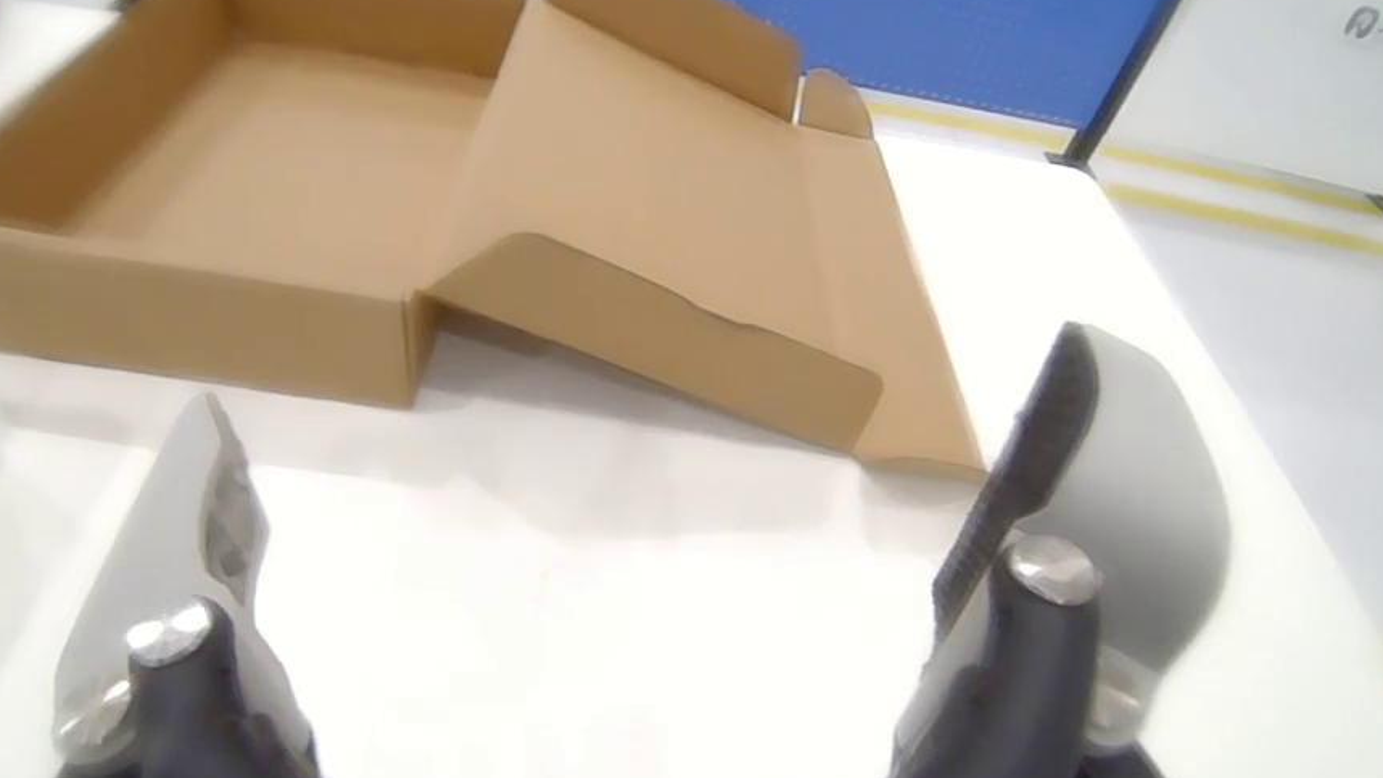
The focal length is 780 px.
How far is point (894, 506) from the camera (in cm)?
34.4
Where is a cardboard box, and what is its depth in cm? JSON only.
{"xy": [287, 160], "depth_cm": 45.6}
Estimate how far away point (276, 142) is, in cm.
46.7
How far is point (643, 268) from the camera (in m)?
0.363
